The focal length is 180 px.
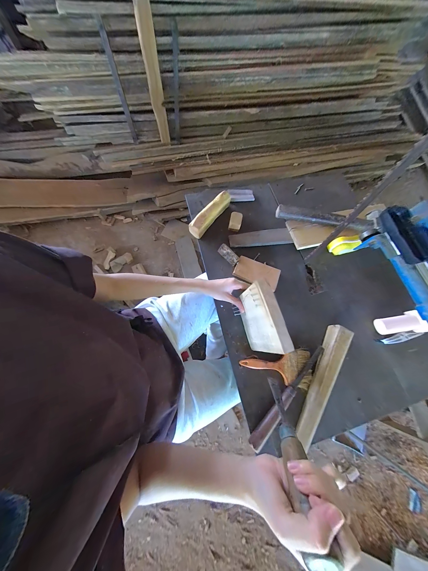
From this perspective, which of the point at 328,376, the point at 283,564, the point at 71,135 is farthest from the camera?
the point at 71,135

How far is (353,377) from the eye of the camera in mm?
497

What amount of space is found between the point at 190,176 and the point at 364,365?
1442mm

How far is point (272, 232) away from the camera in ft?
1.973

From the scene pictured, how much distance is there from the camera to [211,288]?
18.46 inches

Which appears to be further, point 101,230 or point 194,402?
point 101,230

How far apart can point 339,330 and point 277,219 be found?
1.266 feet

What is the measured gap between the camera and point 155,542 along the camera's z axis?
0.893 m

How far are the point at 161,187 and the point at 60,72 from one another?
734mm

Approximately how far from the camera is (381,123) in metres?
1.417

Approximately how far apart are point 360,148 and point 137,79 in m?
1.673

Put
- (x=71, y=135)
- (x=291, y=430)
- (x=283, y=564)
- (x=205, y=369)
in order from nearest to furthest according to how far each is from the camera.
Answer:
(x=291, y=430), (x=205, y=369), (x=283, y=564), (x=71, y=135)

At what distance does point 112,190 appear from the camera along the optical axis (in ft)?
4.601

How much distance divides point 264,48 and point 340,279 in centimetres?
147.2

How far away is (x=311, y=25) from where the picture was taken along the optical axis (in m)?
1.039

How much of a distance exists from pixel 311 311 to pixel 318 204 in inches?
16.51

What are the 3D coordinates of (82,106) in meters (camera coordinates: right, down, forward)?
(-0.799, -1.087, 1.097)

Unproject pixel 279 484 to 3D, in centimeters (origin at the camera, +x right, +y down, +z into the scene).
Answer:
(7.5, 22.8, 20.6)

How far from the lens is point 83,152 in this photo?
1297 millimetres

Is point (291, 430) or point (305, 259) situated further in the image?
point (305, 259)

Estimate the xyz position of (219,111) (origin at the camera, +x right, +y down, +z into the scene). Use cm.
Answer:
(3.3, -114.7, 119.5)

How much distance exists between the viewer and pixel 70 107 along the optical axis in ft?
3.610

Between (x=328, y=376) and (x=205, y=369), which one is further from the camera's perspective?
(x=205, y=369)
